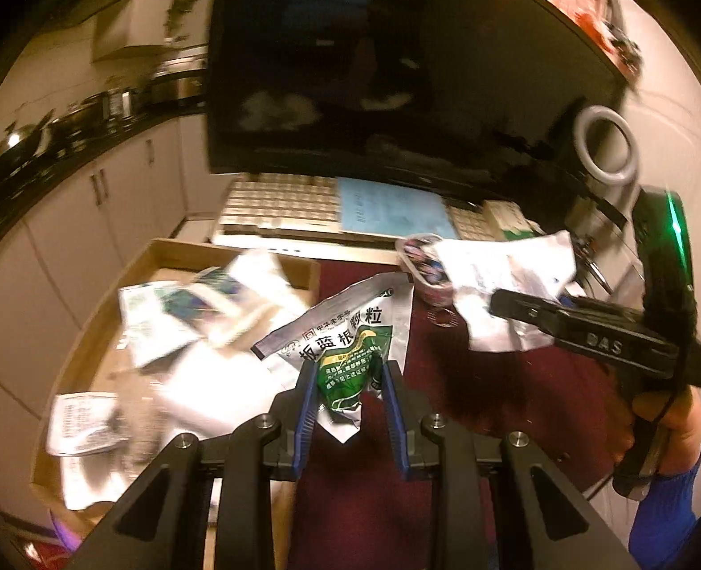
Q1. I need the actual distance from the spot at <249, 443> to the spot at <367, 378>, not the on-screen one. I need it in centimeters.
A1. 6.9

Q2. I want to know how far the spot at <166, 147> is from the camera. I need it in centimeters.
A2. 105.7

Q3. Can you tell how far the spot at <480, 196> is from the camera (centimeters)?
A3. 43.9

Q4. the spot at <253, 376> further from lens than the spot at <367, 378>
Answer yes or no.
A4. yes

